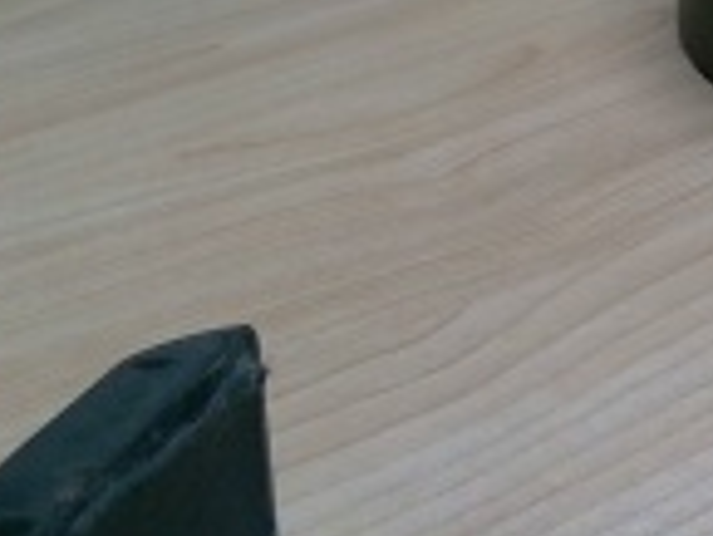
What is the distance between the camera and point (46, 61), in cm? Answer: 34.9 cm
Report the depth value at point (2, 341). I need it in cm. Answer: 23.7 cm
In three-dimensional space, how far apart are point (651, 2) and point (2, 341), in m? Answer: 0.199 m
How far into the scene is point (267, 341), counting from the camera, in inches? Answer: 8.6 in
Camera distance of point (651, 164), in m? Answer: 0.243 m
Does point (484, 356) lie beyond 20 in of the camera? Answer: No
